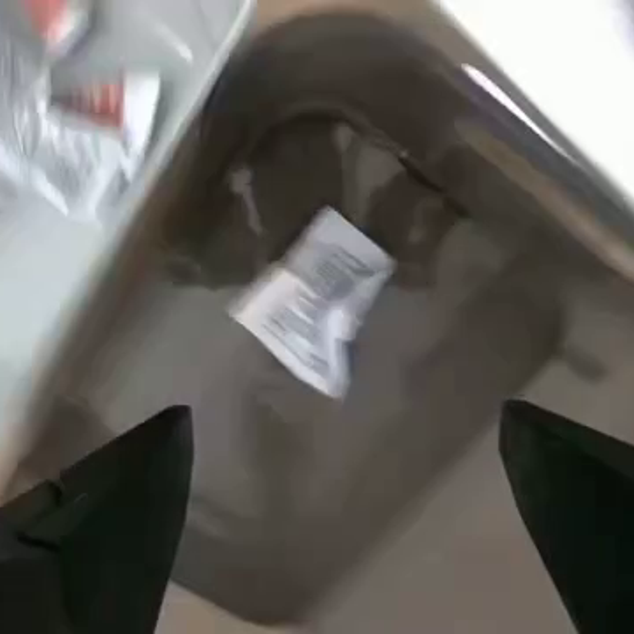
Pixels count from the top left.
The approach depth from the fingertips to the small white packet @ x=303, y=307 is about 8 centimeters.
